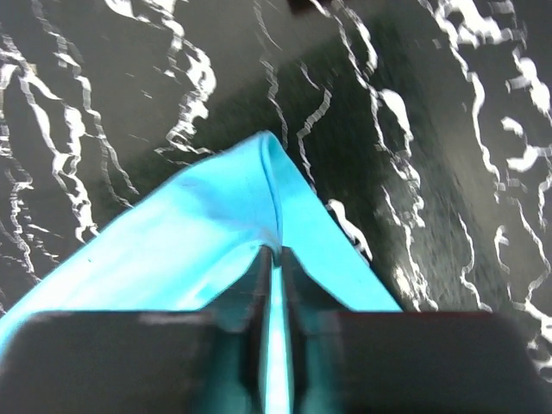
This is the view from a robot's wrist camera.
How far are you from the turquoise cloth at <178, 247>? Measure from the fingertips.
approximately 8.5 centimetres
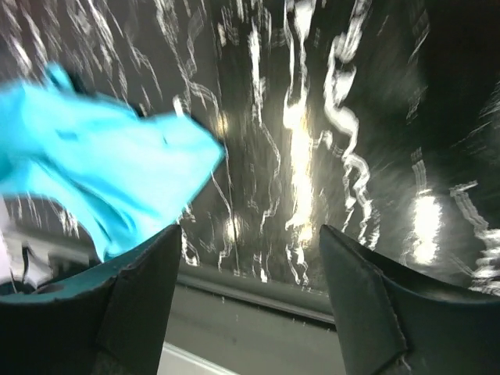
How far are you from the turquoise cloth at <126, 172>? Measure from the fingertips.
approximately 28.8 centimetres
